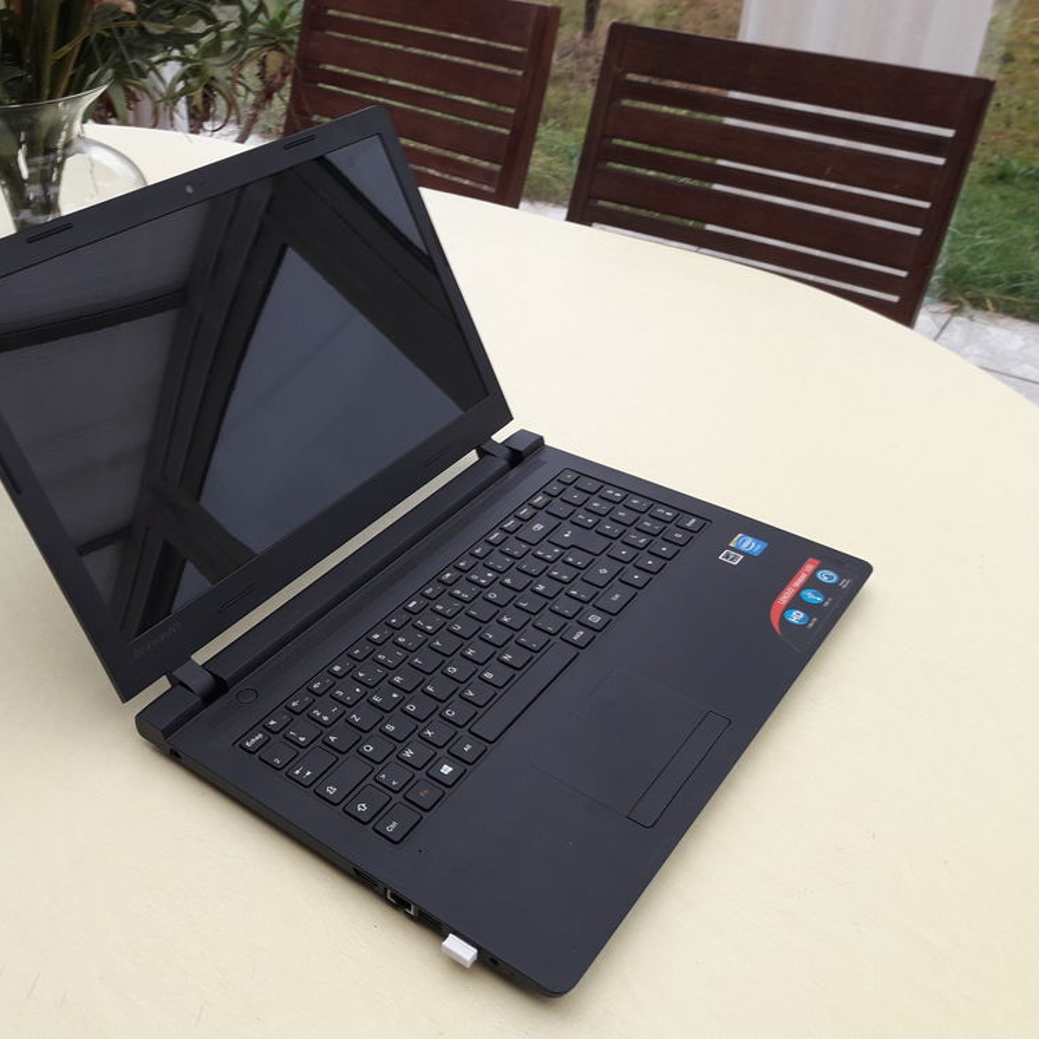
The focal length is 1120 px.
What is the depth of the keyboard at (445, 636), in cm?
66.9
